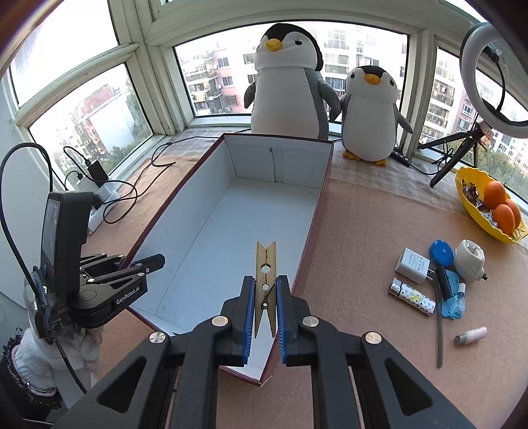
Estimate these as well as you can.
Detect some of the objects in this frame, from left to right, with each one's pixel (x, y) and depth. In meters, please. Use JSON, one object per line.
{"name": "white open box", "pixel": [247, 189], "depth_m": 0.376}
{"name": "penguin plush toy", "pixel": [288, 91], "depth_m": 0.329}
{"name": "penguin plush toy", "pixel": [371, 117], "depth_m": 0.312}
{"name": "patterned lighter", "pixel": [401, 290], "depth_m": 0.219}
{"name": "white power adapter", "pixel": [410, 264], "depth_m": 0.226}

